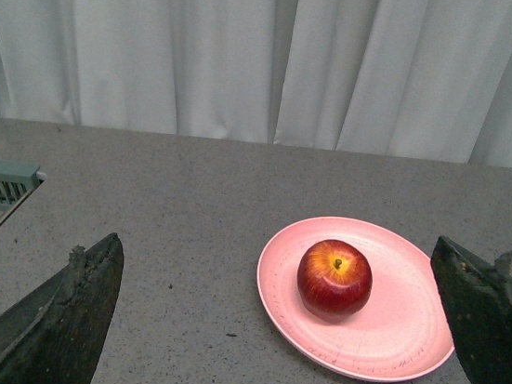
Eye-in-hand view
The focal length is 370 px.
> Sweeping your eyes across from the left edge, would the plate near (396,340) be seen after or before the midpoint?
After
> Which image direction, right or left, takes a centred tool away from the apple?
Left
